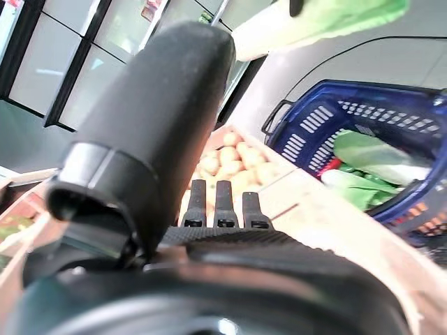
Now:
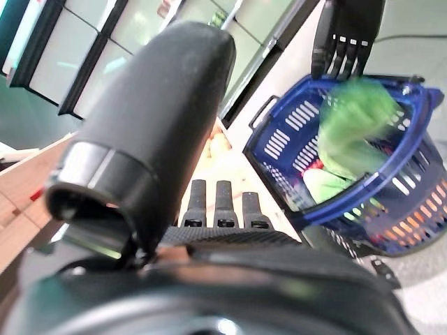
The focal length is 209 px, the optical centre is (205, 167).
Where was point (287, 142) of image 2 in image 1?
[303, 144]
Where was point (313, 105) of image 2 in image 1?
[327, 110]
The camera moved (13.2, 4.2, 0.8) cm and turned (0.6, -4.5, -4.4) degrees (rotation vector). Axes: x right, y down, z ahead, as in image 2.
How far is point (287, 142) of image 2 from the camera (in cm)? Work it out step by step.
Match in image 1: (303, 144)
Lens distortion: small
Without the rotation = (303, 144) rotated by (-0.6, 4.5, 4.4) degrees = (325, 154)
Parallax in x = 325 - 287 = 38 px
Pixels from centre = 325 - 205 = 120 px
Depth = (focal length · move right - pixels from centre · move ahead) / parallax = (209 · 13.2 - 120 · 0.8) / 38 = (2758.8 - 96) / 38 = 2662.8 / 38 = 70.1 cm
